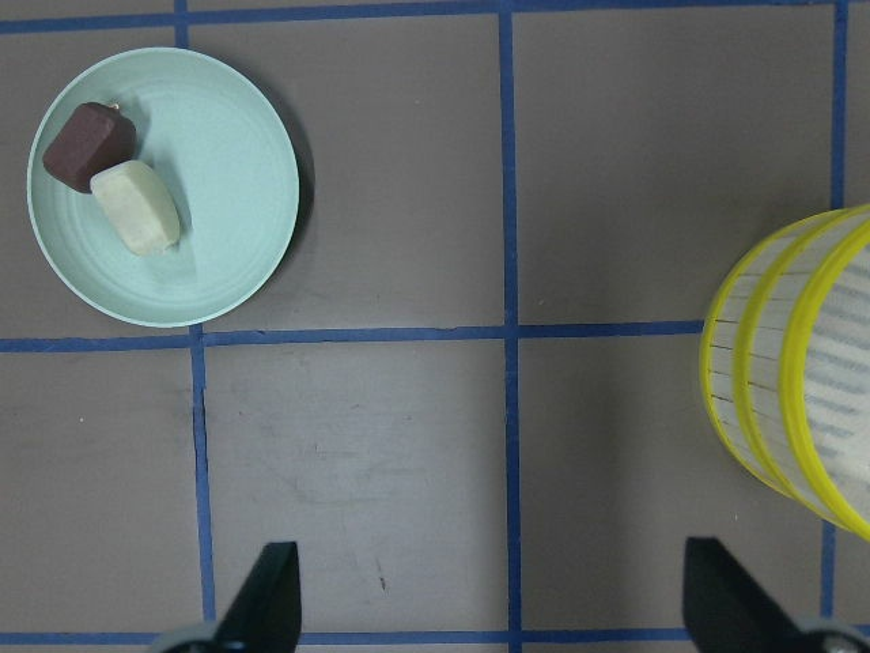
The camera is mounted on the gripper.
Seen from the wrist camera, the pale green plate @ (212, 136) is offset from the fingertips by 18.2 cm to the left.
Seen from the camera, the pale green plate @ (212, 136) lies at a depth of 47.1 cm.
